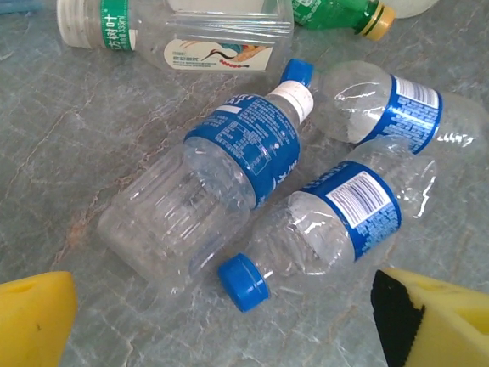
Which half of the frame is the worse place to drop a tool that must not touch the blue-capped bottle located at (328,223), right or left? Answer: Right.
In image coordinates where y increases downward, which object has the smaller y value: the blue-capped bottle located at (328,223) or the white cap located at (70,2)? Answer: The white cap.
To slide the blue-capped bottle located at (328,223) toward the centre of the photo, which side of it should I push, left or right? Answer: Right.
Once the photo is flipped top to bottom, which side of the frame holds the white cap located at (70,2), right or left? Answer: Left.
